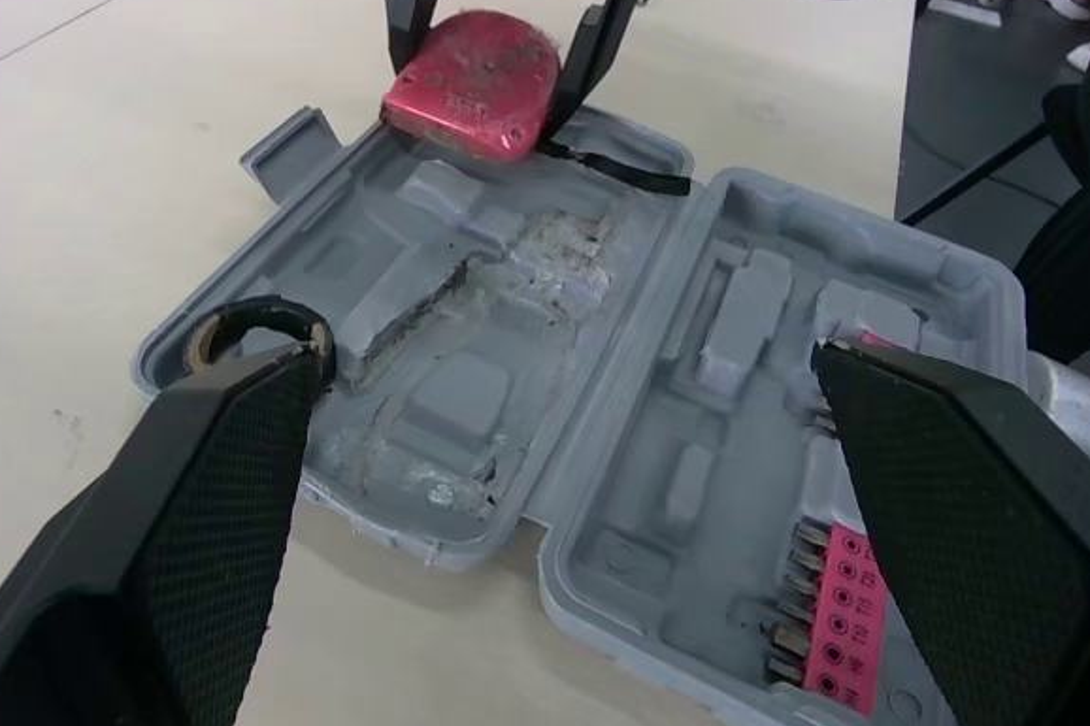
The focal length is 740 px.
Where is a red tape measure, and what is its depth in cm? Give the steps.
Pixel: (472, 85)
Endpoints: (413, 58), (550, 106)
Size in pixels = √((550 - 413)² + (106 - 58)²) = 145 px
Physical size ≈ 5.5 cm
Depth = focal length · physical size / size in pixels = 740 · 5.5 / 145 = 28.1 cm
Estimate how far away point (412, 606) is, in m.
0.192
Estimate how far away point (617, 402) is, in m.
0.219
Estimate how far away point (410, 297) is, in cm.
24.3
